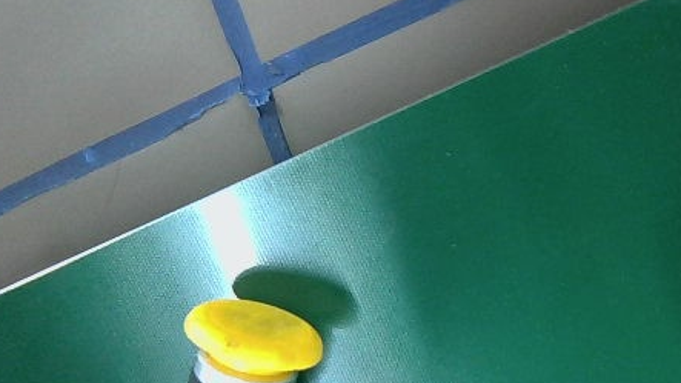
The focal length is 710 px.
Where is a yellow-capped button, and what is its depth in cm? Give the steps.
Position in the image: (251, 340)
Endpoints: (184, 322), (320, 359)
Apparent span = √((320 - 184)² + (359 - 322)²) = 141 px
True span ≈ 4.1 cm
Distance = focal length · true span / apparent span = 710 · 4.1 / 141 = 20.6 cm
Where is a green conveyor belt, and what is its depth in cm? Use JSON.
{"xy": [551, 256], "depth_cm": 20.2}
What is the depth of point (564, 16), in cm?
25.8
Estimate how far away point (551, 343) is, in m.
0.20
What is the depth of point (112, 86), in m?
0.29
